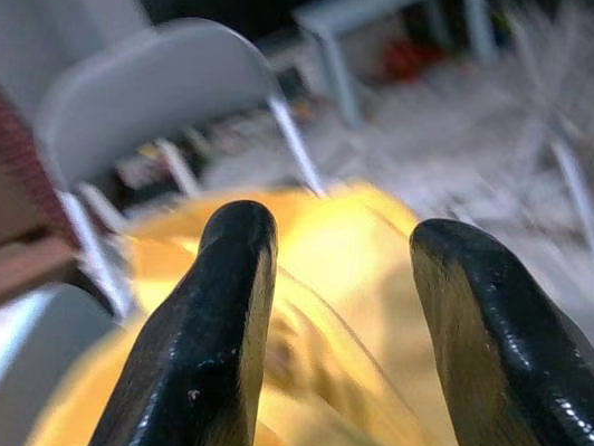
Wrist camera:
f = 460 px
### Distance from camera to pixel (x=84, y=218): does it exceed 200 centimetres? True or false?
False

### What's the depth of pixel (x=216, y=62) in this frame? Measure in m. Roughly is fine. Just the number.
0.83

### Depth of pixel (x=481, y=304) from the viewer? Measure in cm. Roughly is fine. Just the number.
7

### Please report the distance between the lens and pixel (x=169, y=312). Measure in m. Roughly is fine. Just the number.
0.06

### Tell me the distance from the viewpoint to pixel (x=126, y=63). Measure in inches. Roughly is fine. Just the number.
33

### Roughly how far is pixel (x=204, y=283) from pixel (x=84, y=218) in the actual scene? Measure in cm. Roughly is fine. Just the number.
85

